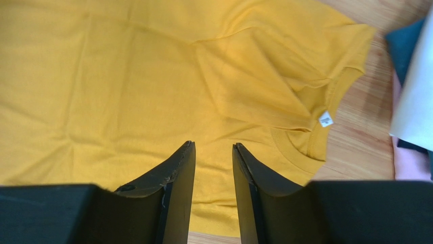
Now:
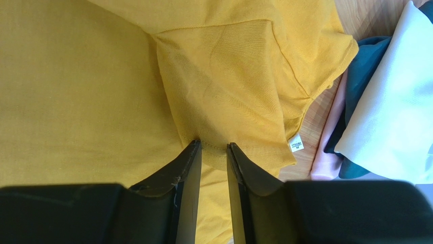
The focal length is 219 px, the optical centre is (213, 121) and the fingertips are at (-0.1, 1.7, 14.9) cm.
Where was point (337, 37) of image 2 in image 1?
[343, 28]
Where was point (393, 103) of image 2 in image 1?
out of view
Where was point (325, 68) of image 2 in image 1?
[336, 53]
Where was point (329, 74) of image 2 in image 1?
[341, 57]
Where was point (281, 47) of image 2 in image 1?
[283, 43]
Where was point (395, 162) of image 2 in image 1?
out of view
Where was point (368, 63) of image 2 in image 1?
[408, 43]
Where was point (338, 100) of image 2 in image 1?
[395, 87]
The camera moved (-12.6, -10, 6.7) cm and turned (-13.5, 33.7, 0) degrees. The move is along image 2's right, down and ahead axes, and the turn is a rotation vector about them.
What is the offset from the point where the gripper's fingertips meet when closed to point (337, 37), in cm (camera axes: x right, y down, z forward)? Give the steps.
In image 1: (343, 28)
Lens distortion: small
With the camera's turn undone = (343, 28) rotated by (13.5, -33.7, 0) degrees = (207, -21)
Shift in x = 207 − 337 = -130 px
Pixels from centre = 207 − 213 = -6 px
Depth = (focal length × move right − pixels from centre × move ahead) ÷ shift = (219 × (-12.6) − (-6) × 6.7) ÷ (-130) = (-2759.4 − (-40.2)) ÷ (-130) = -2719.2 ÷ (-130) = 20.9 cm
Right of the camera ≈ 12.0 cm
Down from the camera ≈ -8.1 cm
Offset = (right, down, depth) − fingertips = (12.0, -8.1, 20.9) − (-0.1, 1.7, 14.9) = (12.1, -9.8, 6.0) cm
If I closed now, would that point be between the fingertips? no
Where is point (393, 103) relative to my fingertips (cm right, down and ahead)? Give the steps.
In image 1: out of view, so can't triangulate
Estimated depth ≈ 24.9 cm
Right of the camera ≈ 20.8 cm
Down from the camera ≈ -2.1 cm
Offset = (right, down, depth) − fingertips = (20.8, -2.1, 24.9) − (-0.1, 1.7, 14.9) = (20.9, -3.8, 10.0) cm
If I closed now, would that point be between the fingertips? no
